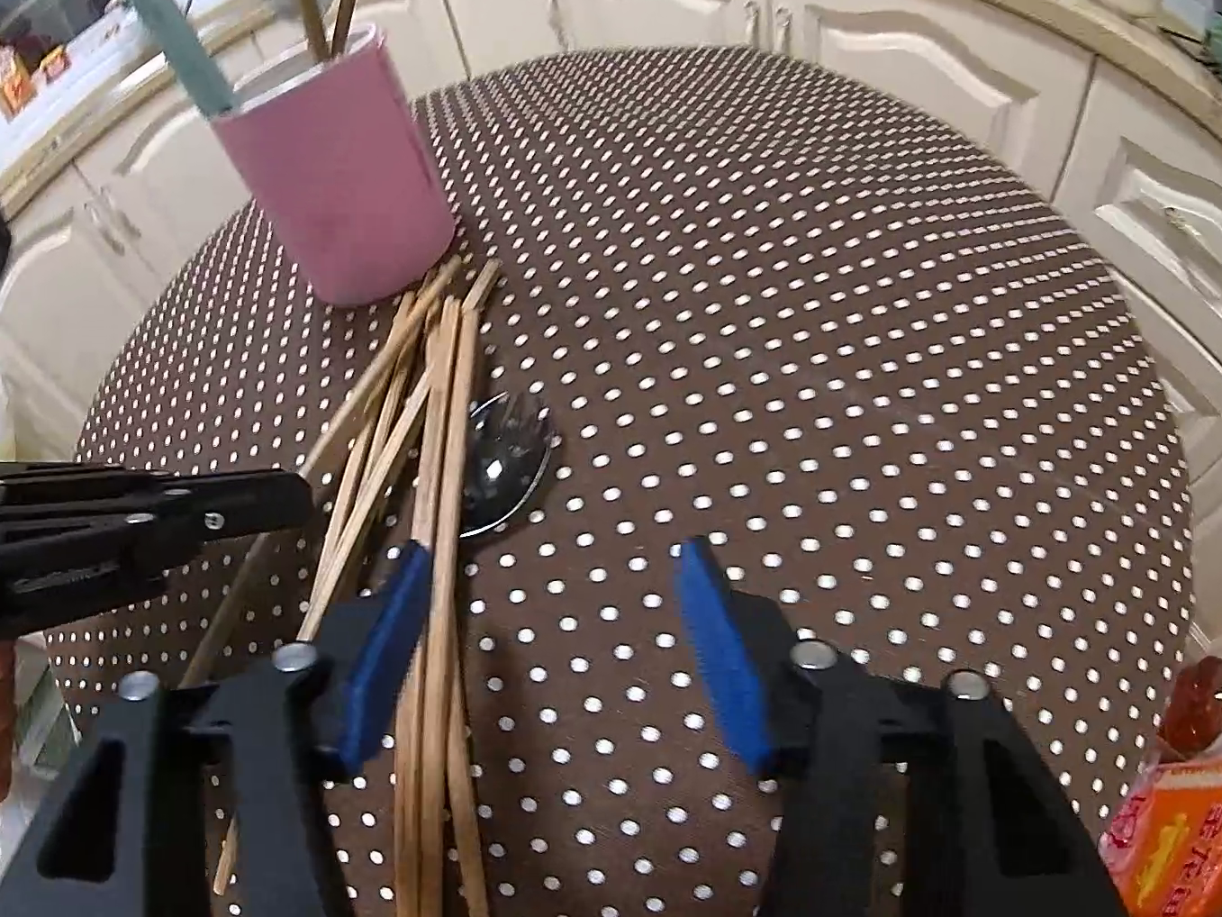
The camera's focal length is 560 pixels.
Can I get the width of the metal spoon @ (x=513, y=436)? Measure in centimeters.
2.5 centimeters.
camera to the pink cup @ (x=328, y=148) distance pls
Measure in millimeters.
179 millimeters.
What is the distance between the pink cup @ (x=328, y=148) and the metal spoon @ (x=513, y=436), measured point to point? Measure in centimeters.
12.7 centimeters.
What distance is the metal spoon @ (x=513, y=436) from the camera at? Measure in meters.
0.176 meters.
